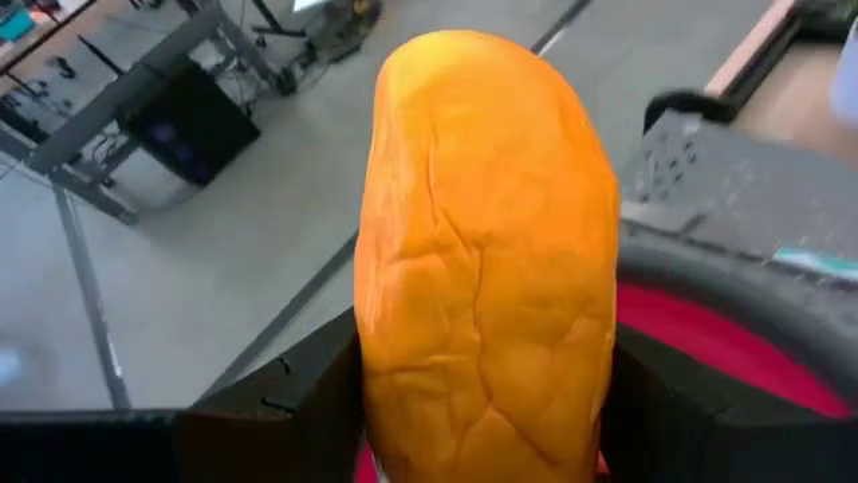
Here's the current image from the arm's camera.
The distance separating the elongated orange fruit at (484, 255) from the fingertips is 41 millimeters.
